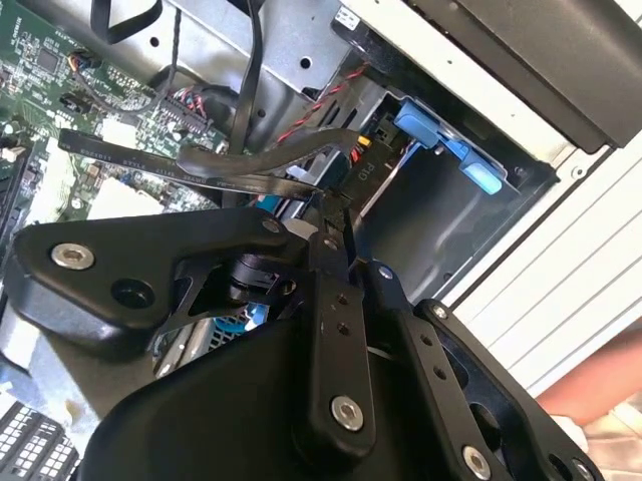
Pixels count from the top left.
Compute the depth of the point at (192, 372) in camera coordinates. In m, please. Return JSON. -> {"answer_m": 0.067}
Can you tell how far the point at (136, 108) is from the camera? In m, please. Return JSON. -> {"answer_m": 0.267}
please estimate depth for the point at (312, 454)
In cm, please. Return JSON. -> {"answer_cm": 6.2}
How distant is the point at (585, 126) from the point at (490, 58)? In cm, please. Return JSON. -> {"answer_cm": 4.1}
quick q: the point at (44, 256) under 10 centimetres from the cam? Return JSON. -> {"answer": true}
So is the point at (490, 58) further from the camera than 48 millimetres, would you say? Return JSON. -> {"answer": true}
